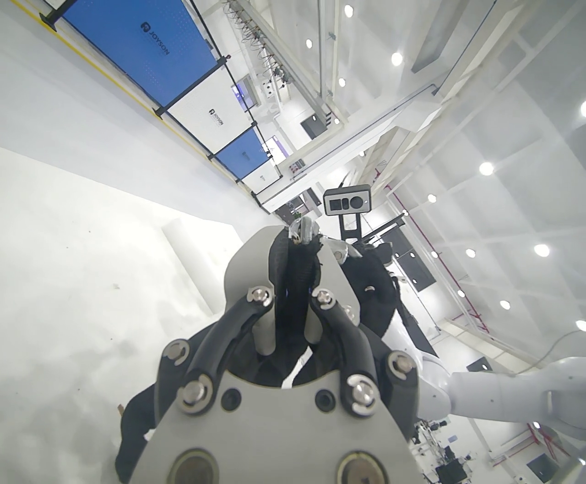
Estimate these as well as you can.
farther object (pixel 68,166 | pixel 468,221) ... Pixel 468,221
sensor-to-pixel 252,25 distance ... 4.4 m
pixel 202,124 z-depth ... 3.5 m
